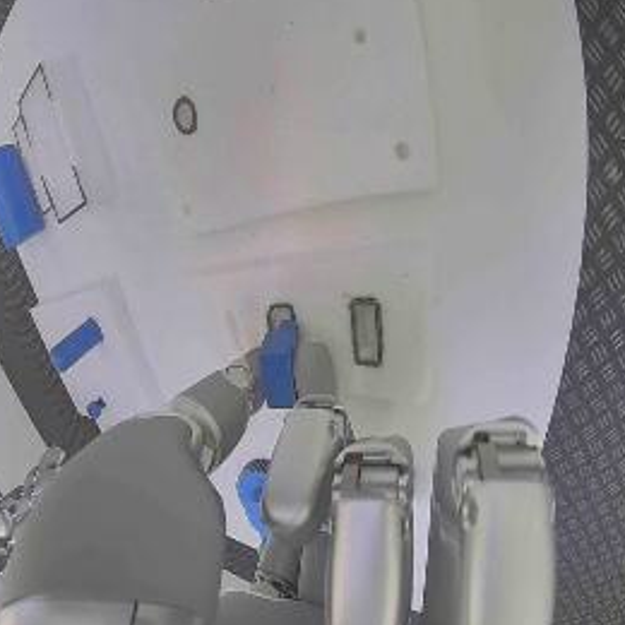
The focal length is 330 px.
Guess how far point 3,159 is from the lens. The distance between the lens and point 3,159 is 158 mm.
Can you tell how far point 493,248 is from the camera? The depth at point 493,248 is 108 mm.
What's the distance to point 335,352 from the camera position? The depth at point 335,352 is 140 mm.
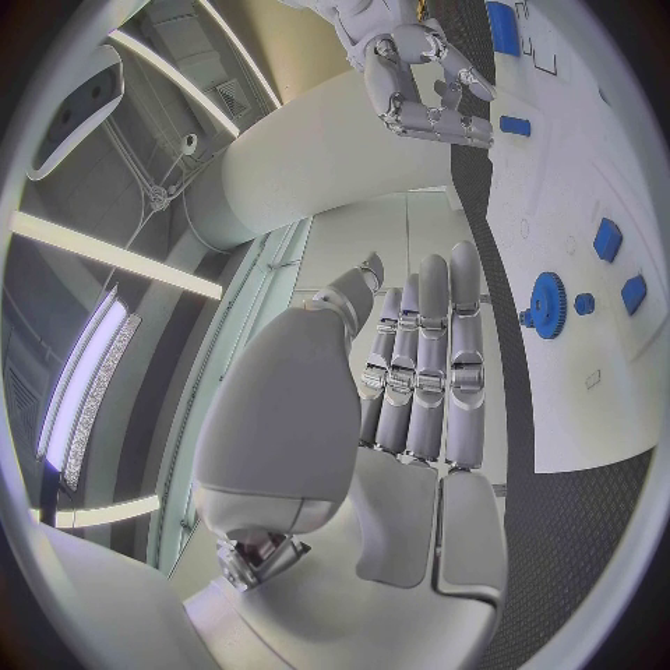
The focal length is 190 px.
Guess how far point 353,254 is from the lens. The distance between the lens and point 353,254 is 1393 mm.
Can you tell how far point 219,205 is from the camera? The depth at point 219,205 is 1313 mm.
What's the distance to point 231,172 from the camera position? The depth at point 231,172 is 1144 mm.
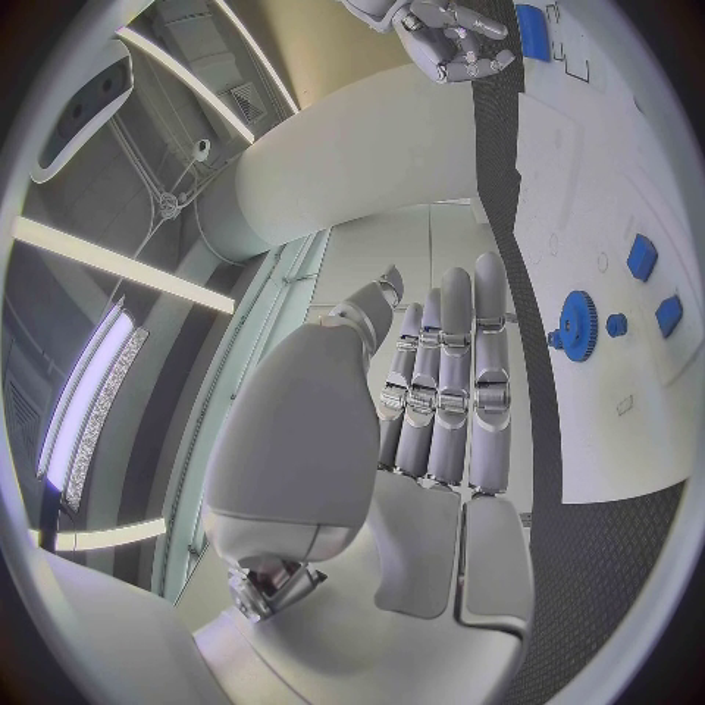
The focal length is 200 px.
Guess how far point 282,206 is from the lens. The distance between the lens and point 282,206 is 1228 mm.
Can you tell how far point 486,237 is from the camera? The depth at point 486,237 is 1163 mm.
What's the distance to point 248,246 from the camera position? The depth at point 248,246 is 1535 mm.
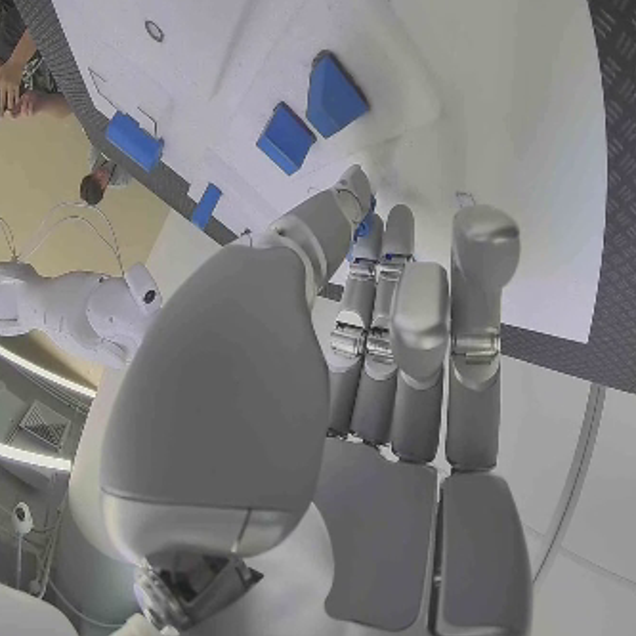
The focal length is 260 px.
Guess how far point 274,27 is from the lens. The distance between the lens and point 274,27 is 73 mm.
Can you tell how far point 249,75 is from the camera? The depth at point 249,75 is 101 mm.
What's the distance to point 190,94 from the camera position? The depth at point 190,94 is 132 mm.
